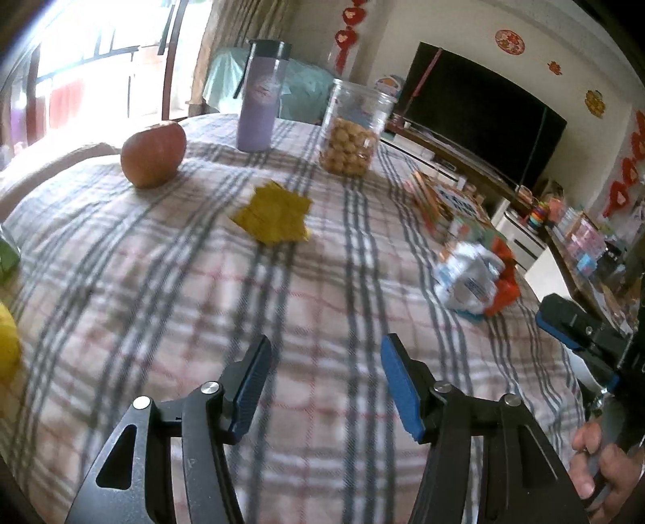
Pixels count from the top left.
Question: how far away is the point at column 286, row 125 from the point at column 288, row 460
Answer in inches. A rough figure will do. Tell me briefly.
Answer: It comes to 25 in.

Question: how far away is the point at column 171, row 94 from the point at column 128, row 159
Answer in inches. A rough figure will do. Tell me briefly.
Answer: It comes to 90 in.

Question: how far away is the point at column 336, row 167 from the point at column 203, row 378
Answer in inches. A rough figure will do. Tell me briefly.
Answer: It comes to 14 in.

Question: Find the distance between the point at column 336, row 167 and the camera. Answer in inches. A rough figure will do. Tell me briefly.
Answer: Looks like 14 in.

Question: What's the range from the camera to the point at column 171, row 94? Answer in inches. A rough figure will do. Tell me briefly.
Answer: About 57 in.

